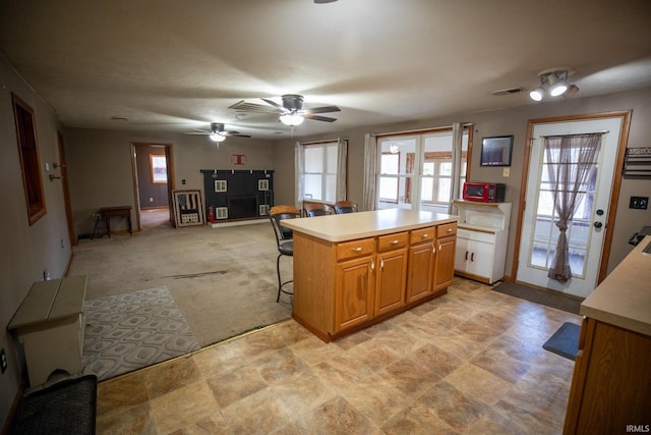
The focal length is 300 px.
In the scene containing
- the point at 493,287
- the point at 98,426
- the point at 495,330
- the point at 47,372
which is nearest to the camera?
the point at 98,426

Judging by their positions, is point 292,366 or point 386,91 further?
point 386,91

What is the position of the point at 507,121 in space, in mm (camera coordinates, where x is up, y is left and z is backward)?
(1248, -2369, -3893)

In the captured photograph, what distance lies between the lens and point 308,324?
2.73 m

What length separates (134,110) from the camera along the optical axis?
14.1 feet

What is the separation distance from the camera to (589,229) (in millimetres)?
3395

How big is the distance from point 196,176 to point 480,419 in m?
7.52

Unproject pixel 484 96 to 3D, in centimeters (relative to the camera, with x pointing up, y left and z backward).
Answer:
(134, -176, -331)

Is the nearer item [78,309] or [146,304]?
[78,309]

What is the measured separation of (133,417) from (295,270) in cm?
150

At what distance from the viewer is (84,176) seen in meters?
6.29

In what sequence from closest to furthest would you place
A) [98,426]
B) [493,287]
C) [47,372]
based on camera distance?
1. [98,426]
2. [47,372]
3. [493,287]

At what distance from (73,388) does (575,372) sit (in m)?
2.48

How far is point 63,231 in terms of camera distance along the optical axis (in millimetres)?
4449

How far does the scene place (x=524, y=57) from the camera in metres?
2.21

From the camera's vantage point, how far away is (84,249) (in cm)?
542

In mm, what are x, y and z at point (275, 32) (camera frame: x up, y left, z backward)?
(1157, 315, -1865)

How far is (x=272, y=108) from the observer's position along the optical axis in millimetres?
3217

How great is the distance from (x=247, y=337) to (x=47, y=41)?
2597mm

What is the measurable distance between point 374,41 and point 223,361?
100 inches

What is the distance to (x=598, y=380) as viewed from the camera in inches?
46.3

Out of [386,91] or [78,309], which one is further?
[386,91]

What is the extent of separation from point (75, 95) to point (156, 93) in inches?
40.2
